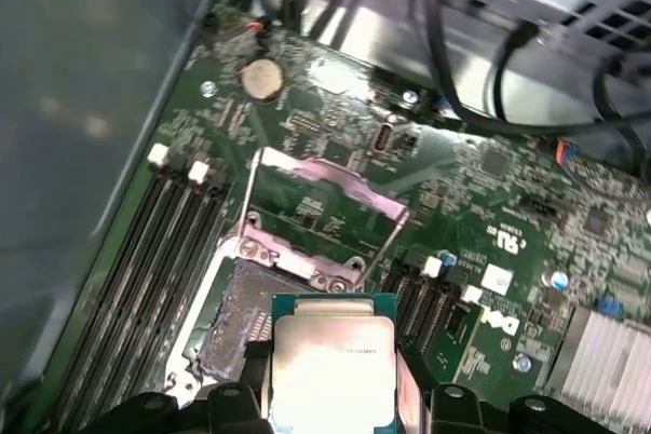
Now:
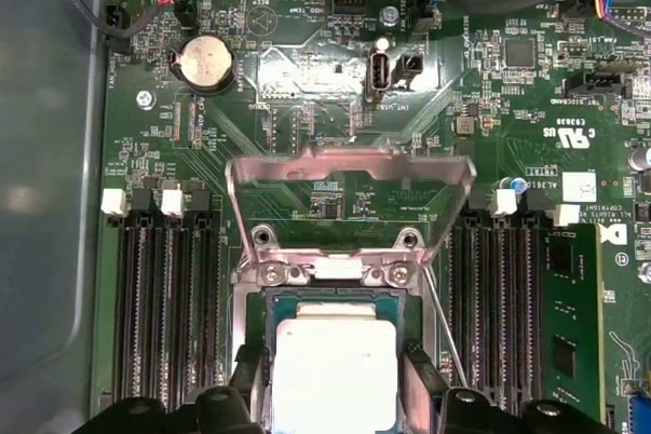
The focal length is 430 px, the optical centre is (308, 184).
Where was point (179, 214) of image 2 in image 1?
[200, 181]
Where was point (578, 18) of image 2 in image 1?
[548, 155]
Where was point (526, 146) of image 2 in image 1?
[470, 233]
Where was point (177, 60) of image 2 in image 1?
[242, 70]
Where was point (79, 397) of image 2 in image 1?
[78, 280]
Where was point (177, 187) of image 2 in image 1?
[205, 161]
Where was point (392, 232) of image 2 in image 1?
[345, 255]
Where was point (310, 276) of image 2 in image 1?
[273, 263]
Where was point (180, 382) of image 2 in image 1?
[152, 300]
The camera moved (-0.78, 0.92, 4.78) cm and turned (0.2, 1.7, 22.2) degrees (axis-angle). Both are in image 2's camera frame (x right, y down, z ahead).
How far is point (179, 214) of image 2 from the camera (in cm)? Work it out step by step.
Same point in image 1: (200, 181)
Lens distortion: small
With the camera's turn undone = (200, 181) rotated by (-0.2, -1.7, -22.2) degrees = (194, 226)
Disparity in x = 194 − 179 = 15 px
Pixels from centre = 194 − 308 = -114 px
Depth = (focal length × move right − pixels from centre × move ahead) / disparity = (430 × (-0.78) − (-114) × 4.78) / 15 = (-335.4 − (-544.92)) / 15 = 209.52 / 15 = 14.0 cm
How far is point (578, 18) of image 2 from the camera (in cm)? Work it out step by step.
Same point in image 1: (548, 155)
Lens distortion: small
With the camera's turn undone = (548, 155) rotated by (-0.2, -1.7, -22.2) degrees = (504, 72)
Disparity in x = 504 − 578 = -74 px
Pixels from centre = 504 − 308 = 196 px
Depth = (focal length × move right − pixels from centre × move ahead) / disparity = (430 × (-0.78) − 196 × 4.78) / (-74) = (-335.4 − 936.88) / (-74) = -1272.28 / (-74) = 17.2 cm
